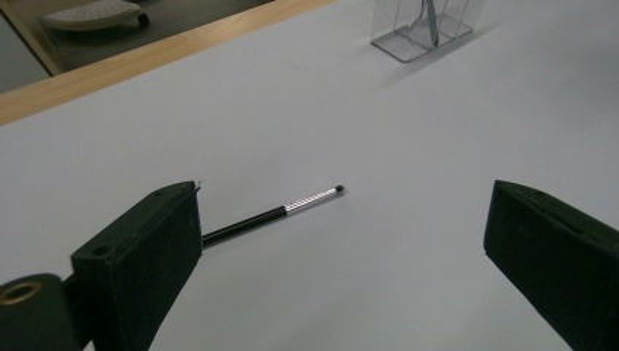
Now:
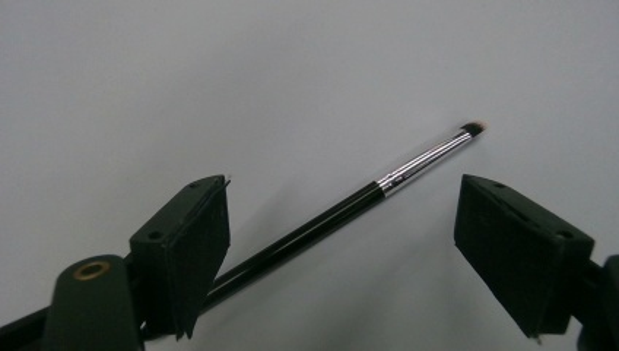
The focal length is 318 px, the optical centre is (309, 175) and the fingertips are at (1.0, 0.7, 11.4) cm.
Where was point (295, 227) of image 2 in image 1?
[228, 224]
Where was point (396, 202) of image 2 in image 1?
[292, 219]
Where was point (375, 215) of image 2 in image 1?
[279, 225]
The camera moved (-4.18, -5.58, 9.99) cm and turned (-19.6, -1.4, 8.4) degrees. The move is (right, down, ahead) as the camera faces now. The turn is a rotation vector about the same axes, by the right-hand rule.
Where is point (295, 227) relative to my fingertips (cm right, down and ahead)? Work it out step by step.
In image 1: (228, 224)
Lens distortion: small
With the camera's turn undone = (228, 224) rotated by (19.6, 1.4, -8.4) degrees = (236, 125)
Disparity in y = 125 − 227 = -102 px
Pixels from centre = 125 − 175 = -50 px
Depth = (focal length × move down − pixels from centre × move ahead) / disparity = (318 × (-5.58) − (-50) × 9.99) / (-102) = (-1774.44 − (-499.5)) / (-102) = -1274.94 / (-102) = 12.5 cm
Right of the camera = (x − centre x) × depth / focal length = (295 − 309) × 12.5 / 318 = -0.6 cm
Down from the camera = (y − centre y) × depth / focal length = (227 − 175) × 12.5 / 318 = 2.0 cm
Offset = (right, down, depth) − fingertips = (-0.6, 2.0, 12.5) − (1.0, 0.7, 11.4) = (-1.6, 1.3, 1.1) cm
Between the fingers? maybe
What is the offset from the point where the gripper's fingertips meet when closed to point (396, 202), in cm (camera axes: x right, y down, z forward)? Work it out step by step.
In image 1: (292, 219)
Lens distortion: small
With the camera's turn undone = (292, 219) rotated by (19.6, 1.4, -8.4) degrees = (298, 111)
Disparity in x = 298 − 396 = -98 px
Pixels from centre = 298 − 309 = -11 px
Depth = (focal length × move right − pixels from centre × move ahead) / disparity = (318 × (-4.18) − (-11) × 9.99) / (-98) = (-1329.24 − (-109.89)) / (-98) = -1219.35 / (-98) = 12.4 cm
Right of the camera = (x − centre x) × depth / focal length = (396 − 309) × 12.4 / 318 = 3.4 cm
Down from the camera = (y − centre y) × depth / focal length = (202 − 175) × 12.4 / 318 = 1.1 cm
Offset = (right, down, depth) − fingertips = (3.4, 1.1, 12.4) − (1.0, 0.7, 11.4) = (2.4, 0.4, 1.0) cm
Between the fingers? maybe
